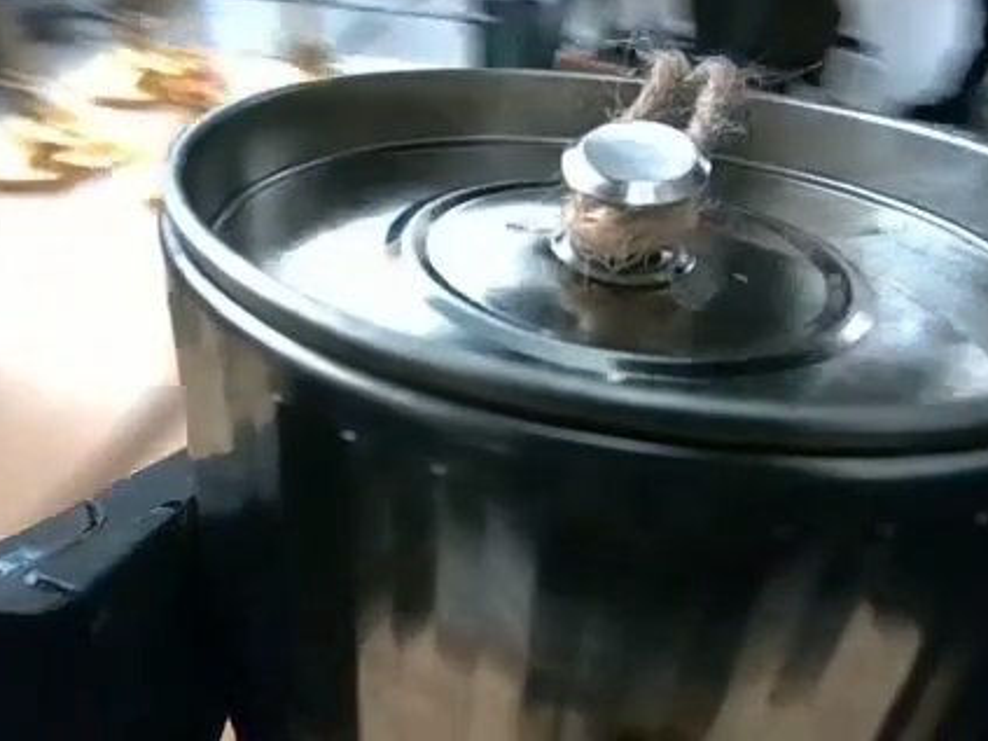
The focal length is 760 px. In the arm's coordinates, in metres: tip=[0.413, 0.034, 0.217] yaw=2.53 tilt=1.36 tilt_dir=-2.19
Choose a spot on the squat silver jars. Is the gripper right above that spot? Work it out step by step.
Squat silver jars: pixel (676, 344)
Spot straight below the gripper: (561, 460)
Offset right in the picture: about 0.007 m
Offset up in the picture: about -0.019 m, after correcting for the viewing angle (in raw pixels, the point is above the landing spot)
Picture right, in the arm's axes = (cos(yaw), sin(yaw)) = (cos(2.53), sin(2.53)) = (-0.819, 0.574)
Picture up, in the arm's axes = (-sin(yaw), cos(yaw)) = (-0.574, -0.819)
Move = offset right * picture right + offset up * picture up = 0.007 * (-0.819, 0.574) + (-0.019) * (-0.574, -0.819) = (0.005, 0.020) m
New position = tip + move = (0.413, 0.034) + (0.005, 0.020) = (0.418, 0.054) m
Distance to move = sqrt(0.005^2 + 0.020^2) = 0.021 m
Lined up (within 0.02 m)? 0.021 >= 0.02, so no
